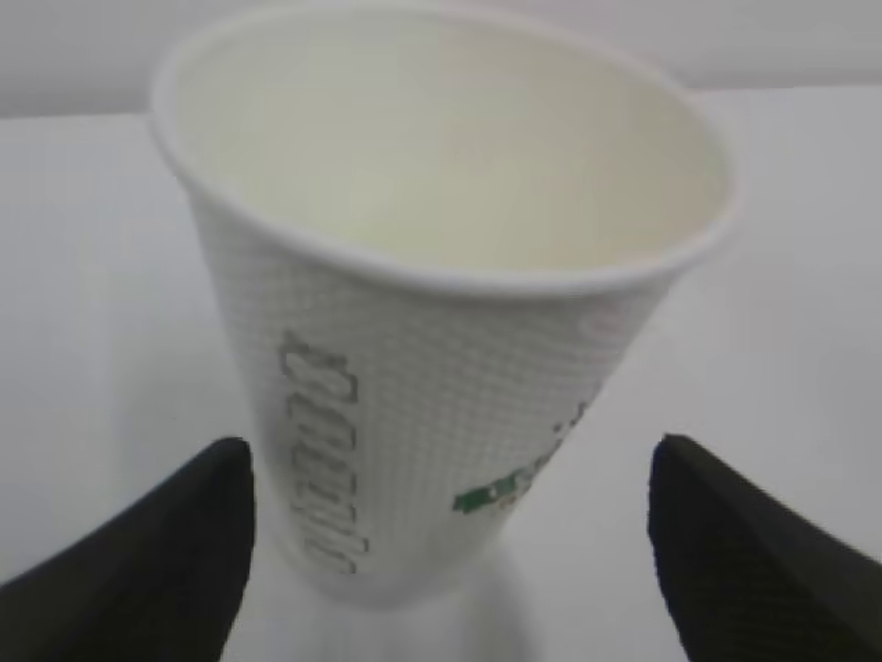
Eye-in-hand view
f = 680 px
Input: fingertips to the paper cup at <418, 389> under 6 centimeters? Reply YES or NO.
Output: YES
